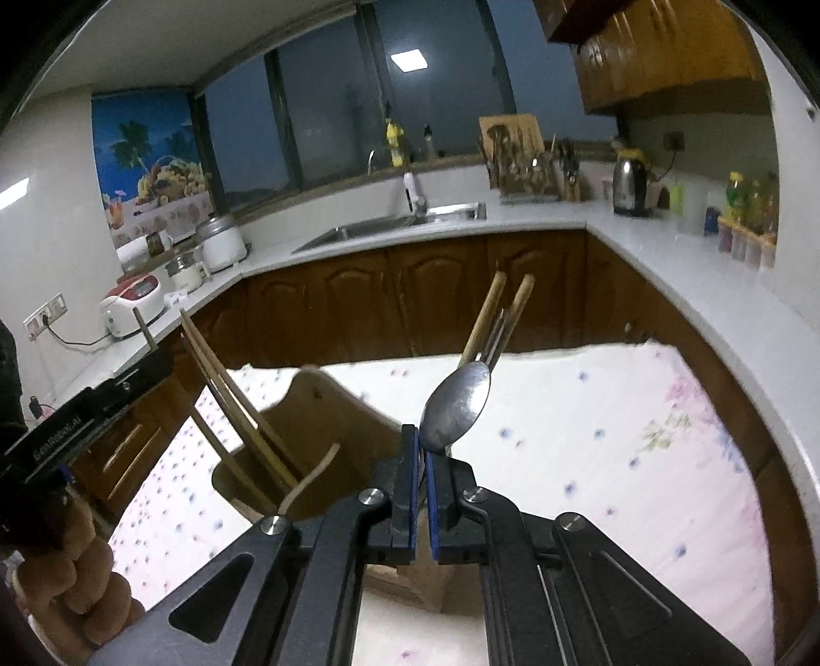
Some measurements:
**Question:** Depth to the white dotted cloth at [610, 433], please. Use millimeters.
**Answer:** Estimated at 285 millimeters.

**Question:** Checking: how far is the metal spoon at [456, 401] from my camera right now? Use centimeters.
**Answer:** 10.6 centimeters from the camera.

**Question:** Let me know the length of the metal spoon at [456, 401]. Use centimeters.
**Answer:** It's about 3.6 centimeters long.

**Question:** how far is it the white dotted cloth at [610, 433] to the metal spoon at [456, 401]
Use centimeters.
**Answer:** Roughly 27.4 centimeters.

